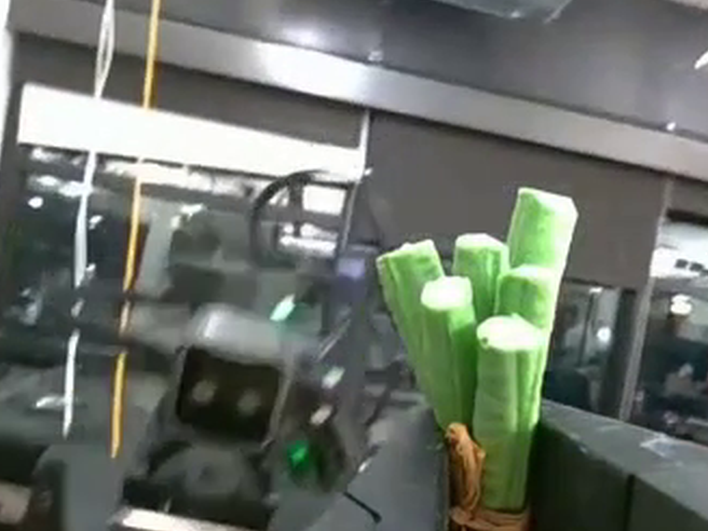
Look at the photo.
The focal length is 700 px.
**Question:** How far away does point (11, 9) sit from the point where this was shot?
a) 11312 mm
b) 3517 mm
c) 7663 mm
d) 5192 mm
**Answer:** b

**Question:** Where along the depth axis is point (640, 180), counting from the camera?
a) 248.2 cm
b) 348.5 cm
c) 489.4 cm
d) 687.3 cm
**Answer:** b

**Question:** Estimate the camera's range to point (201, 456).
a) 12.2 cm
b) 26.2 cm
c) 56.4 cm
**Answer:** b

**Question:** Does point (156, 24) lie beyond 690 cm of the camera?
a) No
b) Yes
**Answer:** a

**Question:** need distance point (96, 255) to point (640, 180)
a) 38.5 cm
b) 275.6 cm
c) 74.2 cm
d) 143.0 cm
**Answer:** b

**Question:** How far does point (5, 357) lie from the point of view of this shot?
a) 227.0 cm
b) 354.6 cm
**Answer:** b

